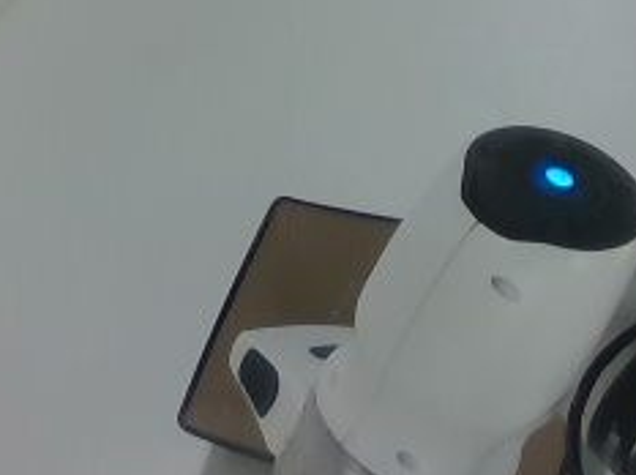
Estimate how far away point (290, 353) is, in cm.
70.8
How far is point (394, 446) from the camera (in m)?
0.63
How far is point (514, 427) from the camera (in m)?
0.62
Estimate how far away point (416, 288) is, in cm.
60.9
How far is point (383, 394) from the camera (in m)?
0.63
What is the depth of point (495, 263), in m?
0.59
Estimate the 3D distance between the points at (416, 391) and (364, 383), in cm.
2.8
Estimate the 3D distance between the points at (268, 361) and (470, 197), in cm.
14.7
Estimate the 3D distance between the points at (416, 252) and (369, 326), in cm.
3.8
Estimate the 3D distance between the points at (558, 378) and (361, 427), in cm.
7.8
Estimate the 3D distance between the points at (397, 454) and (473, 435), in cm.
3.1
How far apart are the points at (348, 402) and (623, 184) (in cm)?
13.4
